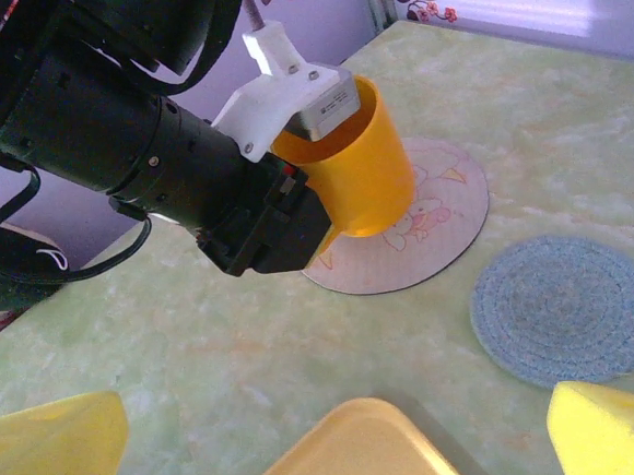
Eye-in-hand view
Order pixel <313, 453> and pixel <397, 98> by distance to the camera: which is closest?
Answer:
pixel <313, 453>
Between pixel <467, 151> and pixel <400, 438>, which is further from where the shot was taken?
Answer:
pixel <467, 151>
How far off is pixel <155, 470> from whoever took this picture?
Answer:
12.0 inches
Quick one: depth of pixel <284, 123>?
Answer:
9.0 inches
